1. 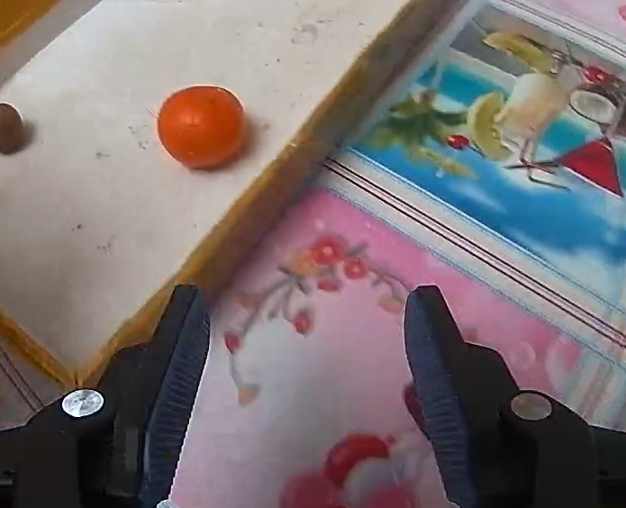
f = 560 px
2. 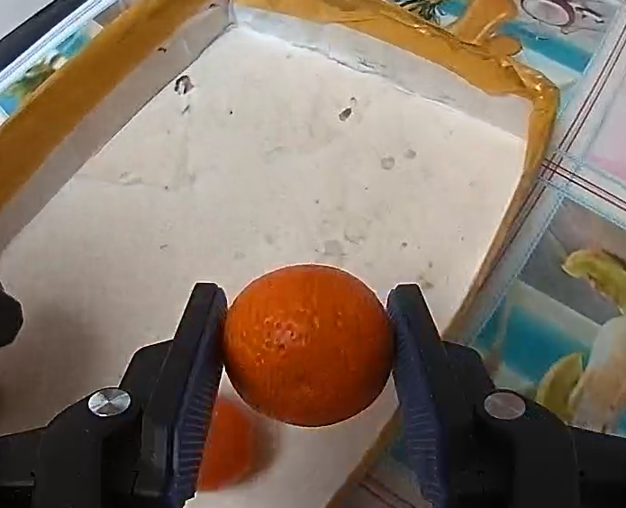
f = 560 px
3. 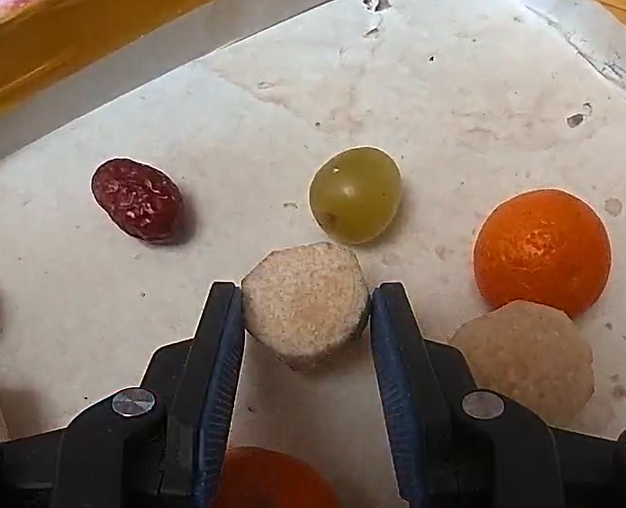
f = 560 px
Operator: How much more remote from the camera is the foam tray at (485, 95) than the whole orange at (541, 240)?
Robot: 0.052 meters
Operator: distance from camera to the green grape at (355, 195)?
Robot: 0.136 meters
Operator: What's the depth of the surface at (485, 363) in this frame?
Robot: 0.109 meters
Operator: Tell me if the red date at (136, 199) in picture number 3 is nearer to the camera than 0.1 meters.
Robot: no
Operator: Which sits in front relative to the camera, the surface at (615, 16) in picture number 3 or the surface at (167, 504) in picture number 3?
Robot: the surface at (167, 504) in picture number 3
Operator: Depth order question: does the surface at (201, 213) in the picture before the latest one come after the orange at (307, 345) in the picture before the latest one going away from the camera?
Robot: yes
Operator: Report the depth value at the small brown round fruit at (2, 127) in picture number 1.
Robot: 0.223 meters
